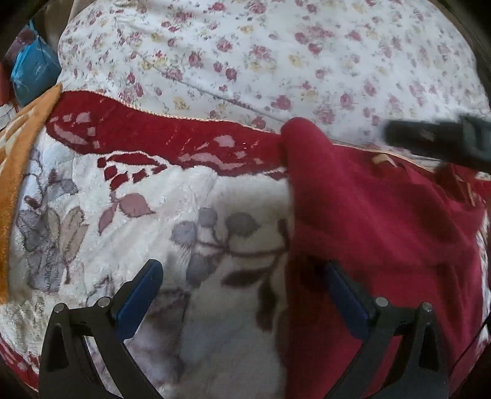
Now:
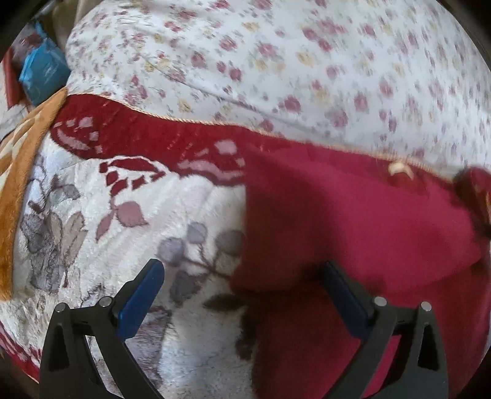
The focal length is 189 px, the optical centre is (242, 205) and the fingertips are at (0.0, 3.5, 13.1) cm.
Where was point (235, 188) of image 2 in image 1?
[238, 178]
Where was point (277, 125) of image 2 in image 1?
[269, 122]
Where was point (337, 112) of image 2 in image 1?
[324, 110]
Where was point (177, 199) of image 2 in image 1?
[185, 186]
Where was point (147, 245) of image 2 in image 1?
[158, 231]
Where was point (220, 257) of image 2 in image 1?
[232, 238]
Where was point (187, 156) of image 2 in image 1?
[187, 150]
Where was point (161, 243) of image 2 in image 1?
[175, 227]
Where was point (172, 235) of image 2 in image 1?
[185, 219]
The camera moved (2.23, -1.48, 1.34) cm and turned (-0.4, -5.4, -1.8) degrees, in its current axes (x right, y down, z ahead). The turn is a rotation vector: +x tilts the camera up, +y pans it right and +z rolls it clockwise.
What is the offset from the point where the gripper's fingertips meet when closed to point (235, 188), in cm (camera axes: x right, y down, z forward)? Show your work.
Same point in image 1: (238, 178)
Lens distortion: small
Without the rotation = (238, 178) rotated by (0.4, 5.4, 1.8) degrees = (257, 177)
Shift in x = 257 - 235 = 22 px
Pixels from centre = 257 - 242 = 15 px
Depth = (focal length × move right - pixels from centre × move ahead) / shift = (189 × 2.23 - 15 × 1.34) / 22 = (421.47 - 20.1) / 22 = 401.37 / 22 = 18.2 cm
Right of the camera = (x - centre x) × depth / focal length = (235 - 242) × 18.2 / 189 = -0.7 cm
Down from the camera = (y - centre y) × depth / focal length = (188 - 205) × 18.2 / 189 = -1.6 cm
From the fingertips = (right, down, depth) - fingertips = (-0.7, -1.6, 18.2) - (0.0, 3.5, 13.1) = (-0.7, -5.1, 5.1) cm
Between the fingers? no
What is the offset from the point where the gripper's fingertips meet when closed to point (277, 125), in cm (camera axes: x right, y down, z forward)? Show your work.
Same point in image 1: (269, 122)
Lens distortion: small
Without the rotation = (269, 122) rotated by (0.4, 5.4, 1.8) degrees = (290, 120)
Shift in x = 290 - 277 = 13 px
Pixels from centre = 290 - 242 = 48 px
Depth = (focal length × move right - pixels from centre × move ahead) / shift = (189 × 2.23 - 48 × 1.34) / 13 = (421.47 - 64.32) / 13 = 357.15 / 13 = 27.5 cm
Right of the camera ≈ 5.5 cm
Down from the camera ≈ -12.7 cm
From the fingertips = (right, down, depth) - fingertips = (5.5, -12.7, 27.5) - (0.0, 3.5, 13.1) = (5.5, -16.2, 14.4) cm
Between the fingers? no
